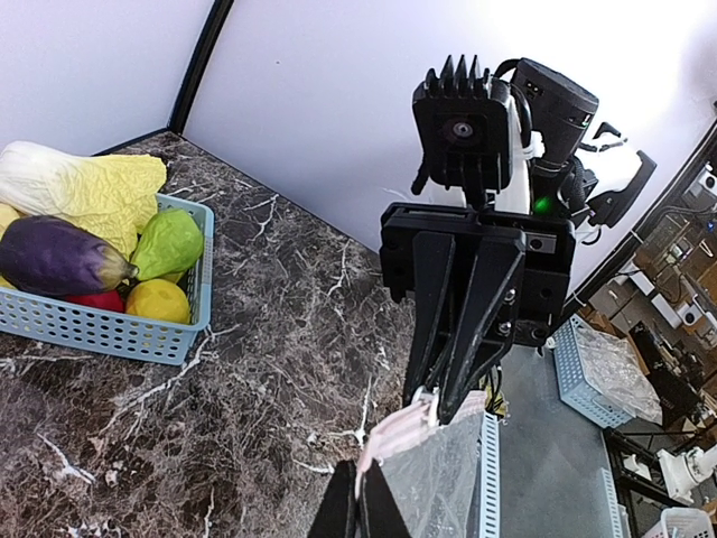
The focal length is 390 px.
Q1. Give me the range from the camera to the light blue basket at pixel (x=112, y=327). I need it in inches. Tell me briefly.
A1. The light blue basket at pixel (x=112, y=327) appears at a camera distance of 12.6 in.

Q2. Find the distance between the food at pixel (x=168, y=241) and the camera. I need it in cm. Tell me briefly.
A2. Along the camera's viewing axis, the food at pixel (x=168, y=241) is 37.0 cm out.

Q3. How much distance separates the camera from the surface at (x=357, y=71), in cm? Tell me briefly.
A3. Looking through the camera, the surface at (x=357, y=71) is about 67.9 cm away.

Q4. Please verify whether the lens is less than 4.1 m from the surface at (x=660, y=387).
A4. Yes

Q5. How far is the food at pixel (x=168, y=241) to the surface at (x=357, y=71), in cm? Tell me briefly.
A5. The 3D distance between the food at pixel (x=168, y=241) and the surface at (x=357, y=71) comes to 51.4 cm.

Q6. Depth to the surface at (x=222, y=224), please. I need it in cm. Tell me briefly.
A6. In camera coordinates, the surface at (x=222, y=224) has a depth of 61.2 cm.

